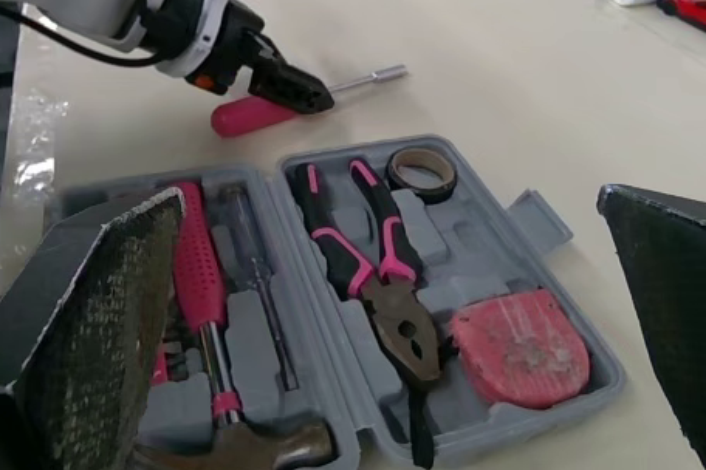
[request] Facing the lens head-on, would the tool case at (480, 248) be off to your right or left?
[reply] left
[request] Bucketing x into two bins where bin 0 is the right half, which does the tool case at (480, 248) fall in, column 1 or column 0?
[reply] column 0
